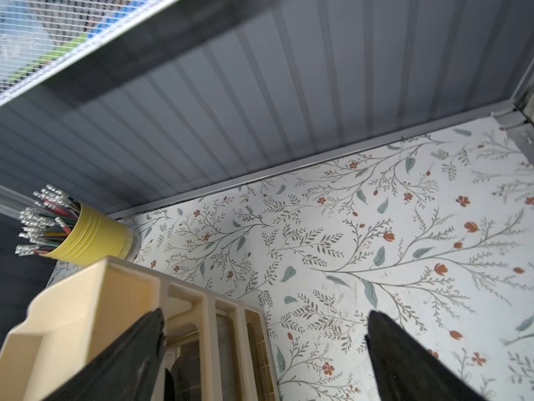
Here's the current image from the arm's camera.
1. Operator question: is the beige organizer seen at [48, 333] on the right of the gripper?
no
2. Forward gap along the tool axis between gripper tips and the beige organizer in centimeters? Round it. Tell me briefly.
7 cm more.
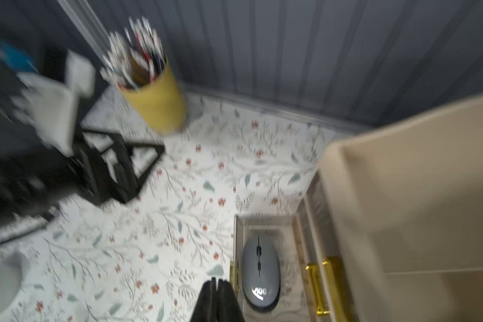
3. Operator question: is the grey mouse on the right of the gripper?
yes
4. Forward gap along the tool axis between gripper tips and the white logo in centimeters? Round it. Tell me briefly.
14 cm more.
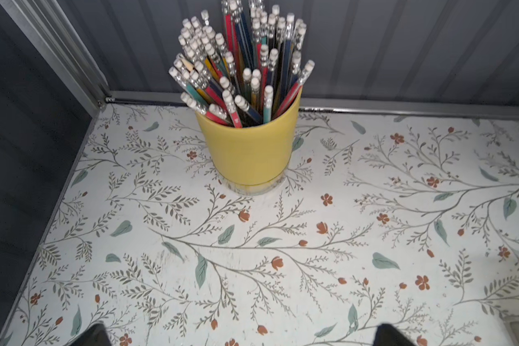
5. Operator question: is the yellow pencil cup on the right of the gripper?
yes
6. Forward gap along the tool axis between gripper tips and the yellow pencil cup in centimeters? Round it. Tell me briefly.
20 cm more.
